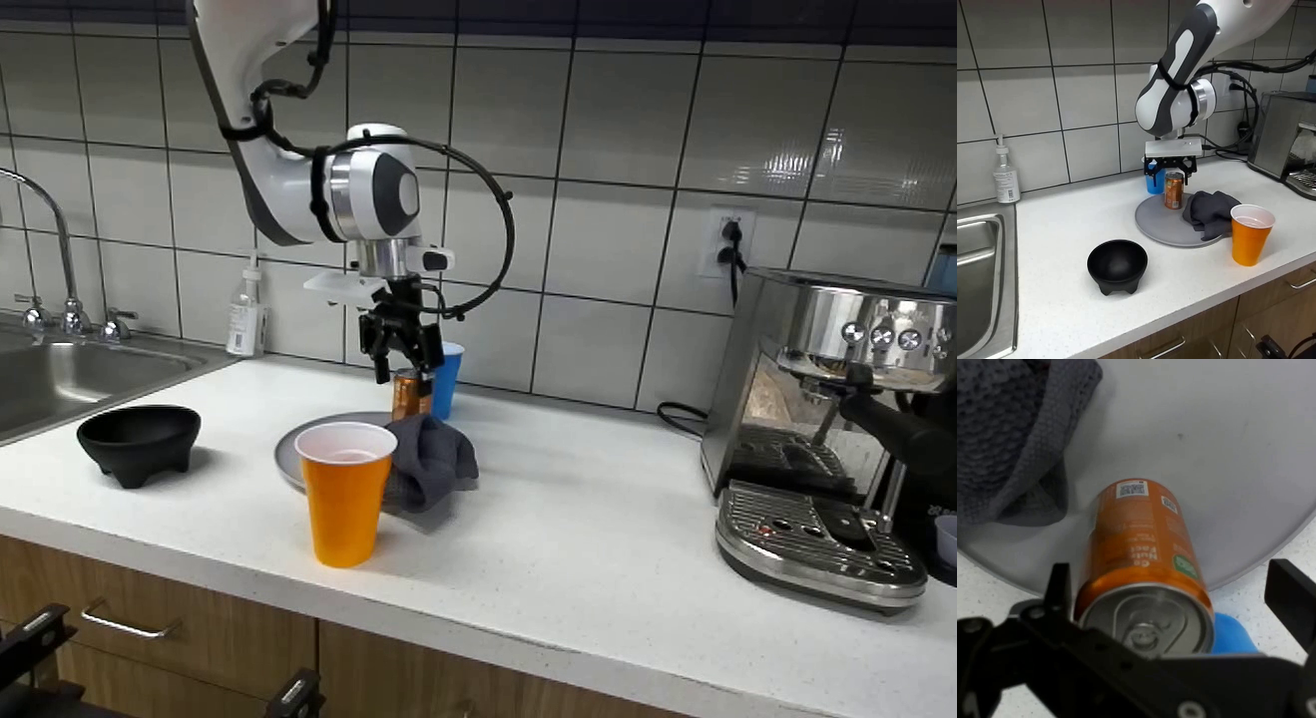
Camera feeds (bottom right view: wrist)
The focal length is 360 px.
Which is closest to the camera between the cloth @ (968,444) and the spot at pixel (1266,437)? the cloth @ (968,444)
Next, the distance between the cloth @ (968,444) and the spot at pixel (1243,579). 7.8 in
I want to know how far the spot at pixel (972,522) is from the camera. 6.1 in
How far is the spot at pixel (1089,489) located from the spot at pixel (1234,430)? 3.5 in
How far does the camera sit from the spot at pixel (1243,579)? 10.3 in
Tell which is farther away: the spot at pixel (1090,559) or the spot at pixel (1234,430). the spot at pixel (1234,430)
The spot at pixel (1116,681) — depth? 3.1 in
i need the depth for the spot at pixel (1089,489) 8.8 in
